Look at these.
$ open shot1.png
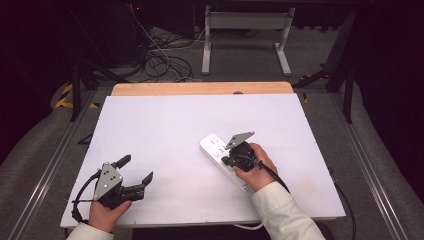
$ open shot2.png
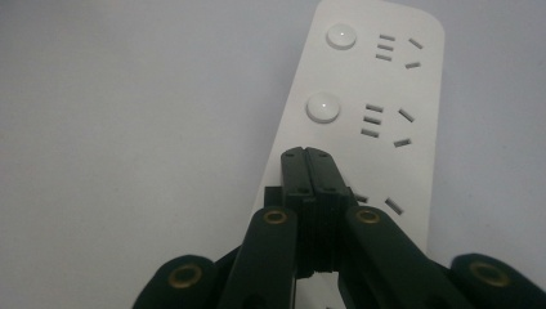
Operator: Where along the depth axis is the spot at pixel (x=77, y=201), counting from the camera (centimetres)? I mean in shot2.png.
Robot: Close to 14.0 centimeters.
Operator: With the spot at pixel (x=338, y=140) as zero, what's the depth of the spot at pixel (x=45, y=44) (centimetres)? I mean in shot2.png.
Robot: Just about 5.6 centimeters.
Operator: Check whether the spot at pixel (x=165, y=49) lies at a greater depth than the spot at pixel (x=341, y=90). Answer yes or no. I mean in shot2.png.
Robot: Yes.
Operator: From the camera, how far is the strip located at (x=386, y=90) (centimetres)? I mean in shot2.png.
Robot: Somewhere near 12.9 centimeters.
